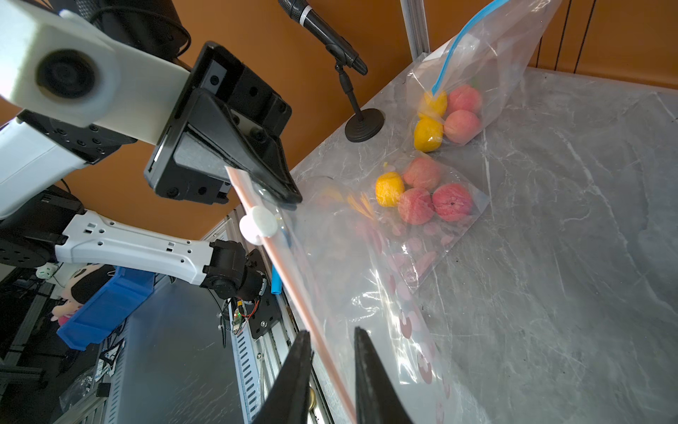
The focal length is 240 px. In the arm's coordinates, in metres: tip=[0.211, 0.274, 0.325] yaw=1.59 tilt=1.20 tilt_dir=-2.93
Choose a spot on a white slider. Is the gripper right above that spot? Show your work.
White slider: at (259, 224)
Where the gripper would land: (437, 395)
Offset right in the picture: about -0.026 m
Offset up in the picture: about 0.046 m
Picture right, in the arm's axes = (cos(yaw), sin(yaw)) = (cos(1.59), sin(1.59)) = (-0.019, 1.000)
Picture up, in the arm's axes = (-sin(yaw), cos(yaw)) = (-1.000, -0.019)
Move = offset right * picture right + offset up * picture up = -0.026 * (-0.019, 1.000) + 0.046 * (-1.000, -0.019) = (-0.046, -0.027) m
Target = tip + move = (0.211, 0.274) + (-0.046, -0.027) = (0.165, 0.247) m
Length of the move = sqrt((-0.046)^2 + (-0.027)^2) = 0.053 m
Lined up (within 0.02 m)? 0.053 >= 0.02, so no
